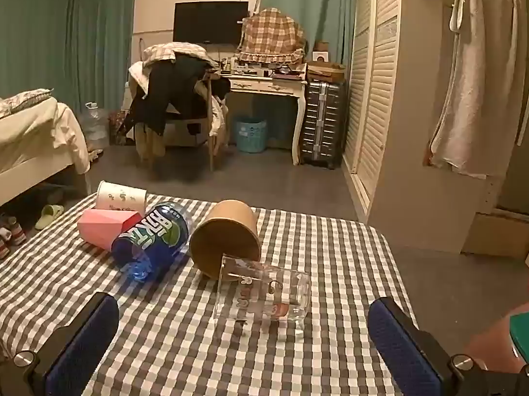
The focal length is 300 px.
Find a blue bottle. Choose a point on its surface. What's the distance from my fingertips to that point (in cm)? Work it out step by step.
Where the fingertips would meet: at (247, 292), depth: about 12.9 cm
Blue bottle: at (151, 244), depth: about 34.1 cm
Forward = object depth - fingertip depth = 34.1 - 12.9 = 21.2 cm
Right of the fingertips: about -11.1 cm
Down from the fingertips: about 0.4 cm
Total distance = sqrt(forward^2 + right^2 + down^2) = sqrt(21.2^2 + (-11.1)^2 + 0.4^2) = 23.9 cm
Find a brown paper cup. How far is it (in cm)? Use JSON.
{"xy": [229, 226], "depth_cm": 38.7}
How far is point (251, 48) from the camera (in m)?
2.380
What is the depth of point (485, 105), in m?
0.956
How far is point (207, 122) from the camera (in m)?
2.014
